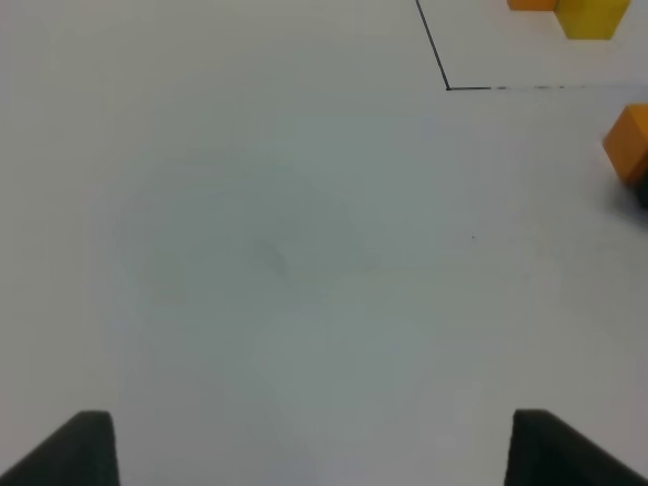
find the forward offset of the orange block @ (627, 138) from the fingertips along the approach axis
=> 36.3 cm.
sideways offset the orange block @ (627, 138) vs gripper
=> Right 22.5 cm.
